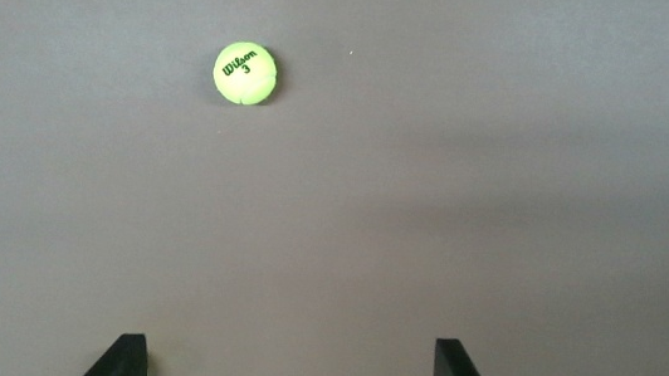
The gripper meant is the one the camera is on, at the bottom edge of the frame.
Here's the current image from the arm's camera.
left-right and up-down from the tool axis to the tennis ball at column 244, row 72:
Left by 7.2 cm, then up by 14.6 cm
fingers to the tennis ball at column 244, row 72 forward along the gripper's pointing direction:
36.5 cm
